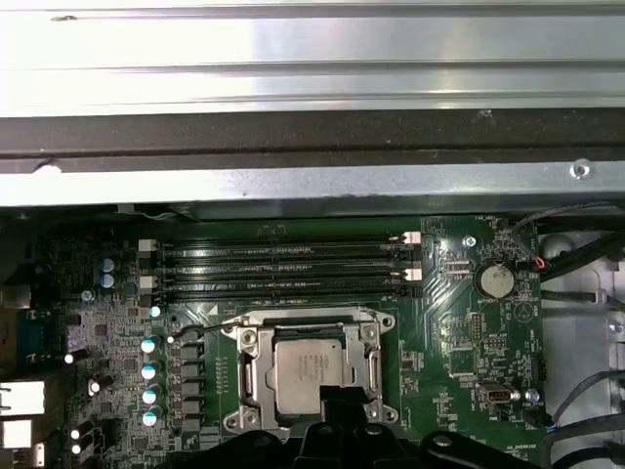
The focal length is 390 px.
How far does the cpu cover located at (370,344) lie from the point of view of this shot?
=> Maybe 8.8 inches.
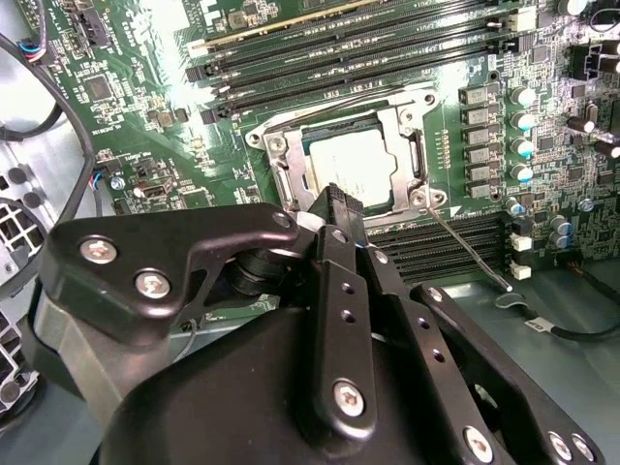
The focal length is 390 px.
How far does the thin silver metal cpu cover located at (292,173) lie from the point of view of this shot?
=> Maybe 8.3 inches.
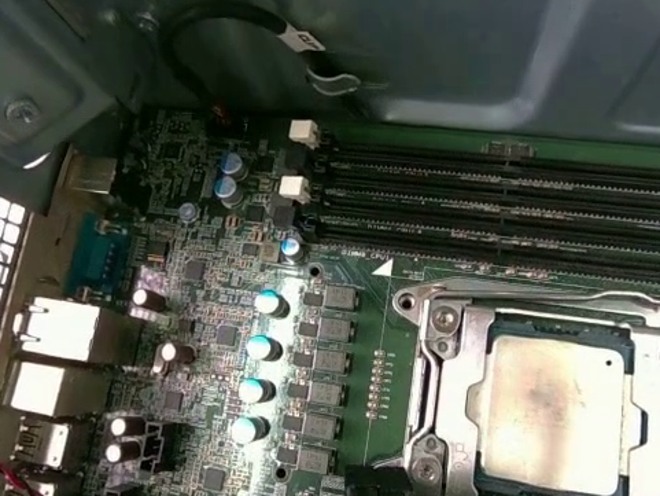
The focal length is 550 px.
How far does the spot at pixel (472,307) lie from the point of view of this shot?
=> Maybe 6.7 inches.
